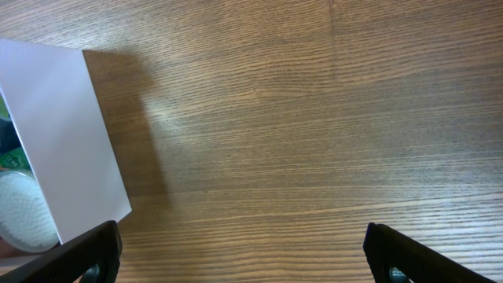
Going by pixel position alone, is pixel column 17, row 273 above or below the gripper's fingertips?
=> below
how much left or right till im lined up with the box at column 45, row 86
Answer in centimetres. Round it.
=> 18 centimetres to the left
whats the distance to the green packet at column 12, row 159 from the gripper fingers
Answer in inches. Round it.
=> 9 inches
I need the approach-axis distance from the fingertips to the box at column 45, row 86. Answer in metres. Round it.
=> 0.15 metres
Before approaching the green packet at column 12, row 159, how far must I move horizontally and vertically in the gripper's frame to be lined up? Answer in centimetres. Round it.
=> 20 centimetres to the left, 3 centimetres down
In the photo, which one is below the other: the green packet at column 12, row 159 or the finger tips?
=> the finger tips
